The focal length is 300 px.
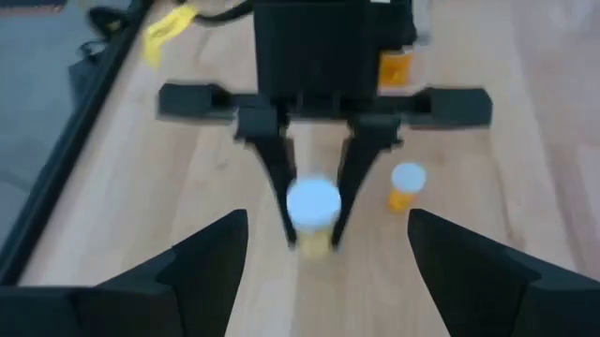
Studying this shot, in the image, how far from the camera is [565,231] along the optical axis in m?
0.258

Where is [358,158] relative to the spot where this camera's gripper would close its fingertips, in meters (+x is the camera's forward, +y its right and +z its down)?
(0.058, 0.021, -0.026)

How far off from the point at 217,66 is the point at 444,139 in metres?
0.302

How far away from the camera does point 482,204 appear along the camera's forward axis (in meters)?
0.279

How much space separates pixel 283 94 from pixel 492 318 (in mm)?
129

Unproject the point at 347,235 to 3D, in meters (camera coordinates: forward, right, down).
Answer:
(0.288, 0.043, 0.060)

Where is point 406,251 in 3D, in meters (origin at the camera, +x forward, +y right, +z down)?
(0.273, 0.094, 0.072)

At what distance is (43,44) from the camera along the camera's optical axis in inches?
77.44

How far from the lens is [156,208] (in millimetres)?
334

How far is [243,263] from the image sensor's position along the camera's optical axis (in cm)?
10.2

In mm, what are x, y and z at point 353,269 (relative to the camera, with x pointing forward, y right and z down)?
(274, 47, 88)

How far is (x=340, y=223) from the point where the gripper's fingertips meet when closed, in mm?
78

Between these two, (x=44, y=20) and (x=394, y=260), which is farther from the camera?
(x=44, y=20)

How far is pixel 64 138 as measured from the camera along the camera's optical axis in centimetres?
37.8

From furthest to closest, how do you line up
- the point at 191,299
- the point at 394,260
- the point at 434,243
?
the point at 394,260 → the point at 434,243 → the point at 191,299

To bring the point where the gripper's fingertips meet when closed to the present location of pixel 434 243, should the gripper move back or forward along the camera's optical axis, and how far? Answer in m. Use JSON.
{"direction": "back", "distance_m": 0.020}

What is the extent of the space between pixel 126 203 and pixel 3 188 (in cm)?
177.1

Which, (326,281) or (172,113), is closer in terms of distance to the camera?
(172,113)

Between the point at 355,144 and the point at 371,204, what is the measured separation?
0.146 metres

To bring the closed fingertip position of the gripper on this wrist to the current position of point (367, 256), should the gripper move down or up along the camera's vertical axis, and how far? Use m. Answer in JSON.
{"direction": "down", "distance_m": 0.058}

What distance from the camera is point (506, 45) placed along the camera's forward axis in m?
0.349

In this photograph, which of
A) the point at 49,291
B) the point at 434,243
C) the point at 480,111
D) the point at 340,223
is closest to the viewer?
the point at 49,291

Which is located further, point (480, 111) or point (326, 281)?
point (326, 281)

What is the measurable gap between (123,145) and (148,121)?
4.3cm

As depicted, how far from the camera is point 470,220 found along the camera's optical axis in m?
0.275

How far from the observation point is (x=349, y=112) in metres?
0.166

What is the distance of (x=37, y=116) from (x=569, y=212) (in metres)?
2.277
